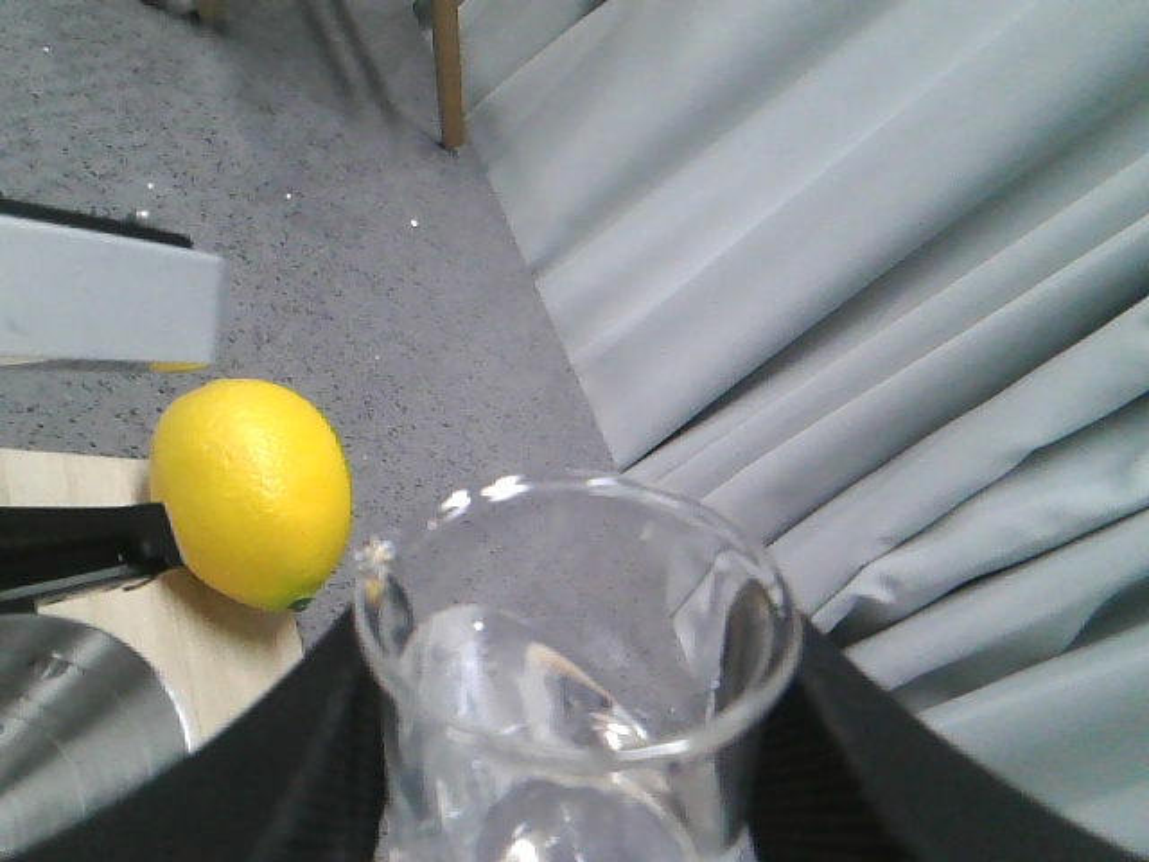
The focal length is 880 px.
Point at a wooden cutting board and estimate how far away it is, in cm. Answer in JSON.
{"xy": [218, 650], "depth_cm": 31.2}
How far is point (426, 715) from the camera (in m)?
0.083
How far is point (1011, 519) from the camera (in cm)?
49.5
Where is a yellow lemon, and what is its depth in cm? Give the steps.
Location: (248, 466)
Endpoints: (251, 379), (251, 604)
Size in the image = 604 - 379 = 225 px
Physical size ≈ 7.9 cm
Distance = focal length × physical size / size in the image = 880 × 7.9 / 225 = 30.9 cm
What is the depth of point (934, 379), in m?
0.536
